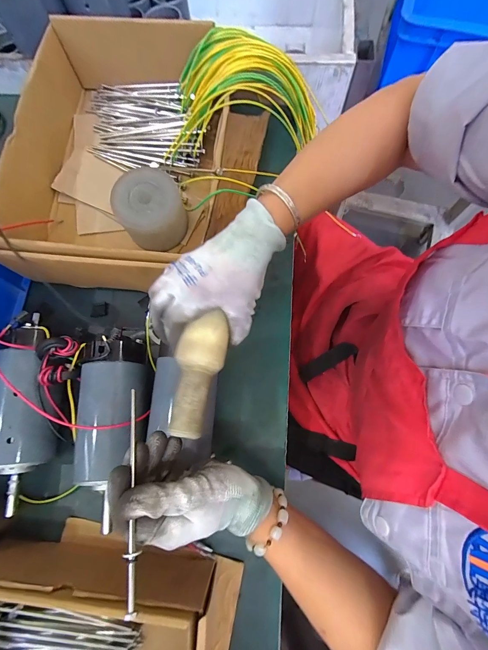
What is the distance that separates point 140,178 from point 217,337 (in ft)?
0.827

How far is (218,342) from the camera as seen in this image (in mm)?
281

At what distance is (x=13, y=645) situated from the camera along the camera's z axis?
29.2cm

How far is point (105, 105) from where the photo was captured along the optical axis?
50.2cm

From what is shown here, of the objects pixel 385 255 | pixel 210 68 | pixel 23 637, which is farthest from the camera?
pixel 385 255

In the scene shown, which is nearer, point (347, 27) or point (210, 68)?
point (210, 68)

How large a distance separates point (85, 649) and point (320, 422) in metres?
0.369

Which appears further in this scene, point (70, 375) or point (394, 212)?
point (394, 212)

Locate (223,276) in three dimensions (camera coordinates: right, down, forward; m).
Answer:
(-0.018, -0.041, 0.259)

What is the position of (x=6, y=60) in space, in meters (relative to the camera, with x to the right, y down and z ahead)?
(-0.394, -0.437, 0.516)

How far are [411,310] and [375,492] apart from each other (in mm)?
159

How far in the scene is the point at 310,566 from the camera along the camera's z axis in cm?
25.2

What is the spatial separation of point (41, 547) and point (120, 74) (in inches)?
26.75

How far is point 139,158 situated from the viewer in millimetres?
470

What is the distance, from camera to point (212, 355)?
0.276m

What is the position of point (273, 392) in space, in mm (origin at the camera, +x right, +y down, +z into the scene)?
(38, 90, 378)

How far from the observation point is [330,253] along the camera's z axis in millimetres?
540

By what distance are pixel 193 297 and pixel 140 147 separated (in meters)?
0.351

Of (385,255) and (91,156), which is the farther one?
(385,255)

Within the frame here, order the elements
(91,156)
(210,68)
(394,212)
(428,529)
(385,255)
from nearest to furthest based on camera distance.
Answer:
(428,529) < (210,68) < (91,156) < (385,255) < (394,212)

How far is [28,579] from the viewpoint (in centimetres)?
26.4

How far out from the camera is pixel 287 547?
25.4 centimetres

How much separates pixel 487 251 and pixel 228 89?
14.98 inches
